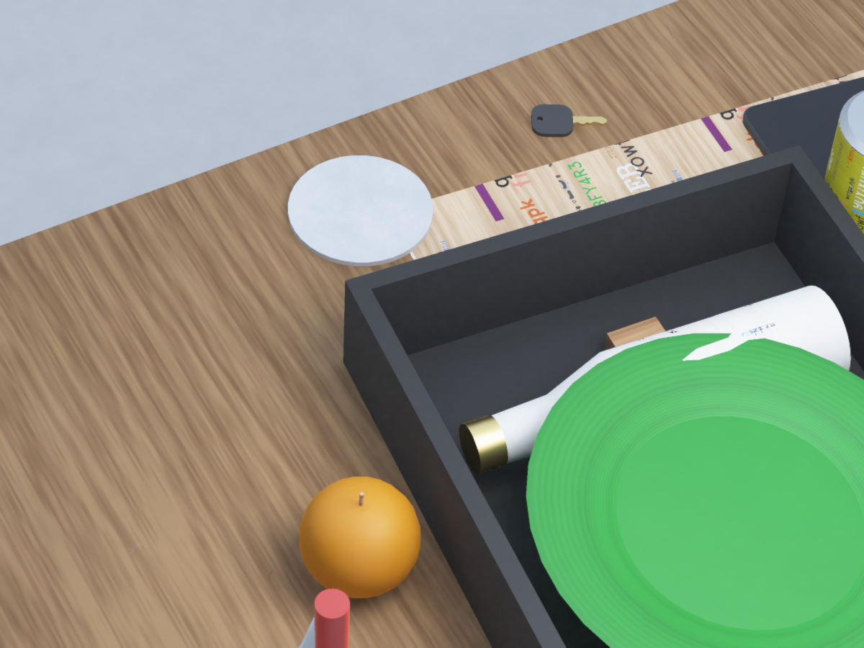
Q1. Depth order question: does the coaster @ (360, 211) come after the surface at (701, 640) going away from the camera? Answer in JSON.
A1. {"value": true}

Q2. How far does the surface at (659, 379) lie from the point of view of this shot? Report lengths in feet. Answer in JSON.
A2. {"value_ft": 4.5}

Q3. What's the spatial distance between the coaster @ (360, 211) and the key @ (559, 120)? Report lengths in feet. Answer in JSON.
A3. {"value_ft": 0.5}

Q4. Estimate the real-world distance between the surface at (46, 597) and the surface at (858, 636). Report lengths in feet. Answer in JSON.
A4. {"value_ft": 1.5}

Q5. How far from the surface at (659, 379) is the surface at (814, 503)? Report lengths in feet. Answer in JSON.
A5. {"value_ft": 0.4}

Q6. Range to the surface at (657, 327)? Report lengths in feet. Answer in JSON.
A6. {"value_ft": 4.8}

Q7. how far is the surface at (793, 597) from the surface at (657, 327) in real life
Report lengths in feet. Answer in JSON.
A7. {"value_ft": 0.7}

